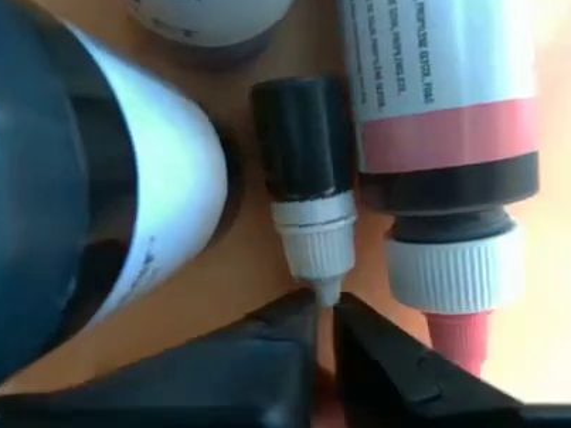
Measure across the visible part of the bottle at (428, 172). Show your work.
Physical span ≈ 3.2 cm
Opposite edges: (361, 176), (537, 166)
Span in pixels = √((537 − 361)² + (176 − 166)²) = 176 px
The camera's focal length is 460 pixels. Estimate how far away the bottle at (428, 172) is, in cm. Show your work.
Distance = focal length × physical span ÷ span in pixels = 460 × 3.2 ÷ 176 = 8.4 cm
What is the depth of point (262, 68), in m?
0.101
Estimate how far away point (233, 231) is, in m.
0.106
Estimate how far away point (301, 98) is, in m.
0.088
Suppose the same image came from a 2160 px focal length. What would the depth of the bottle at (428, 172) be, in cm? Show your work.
Distance = focal length × physical span ÷ span in pixels = 2160 × 3.2 ÷ 176 = 39.3 cm
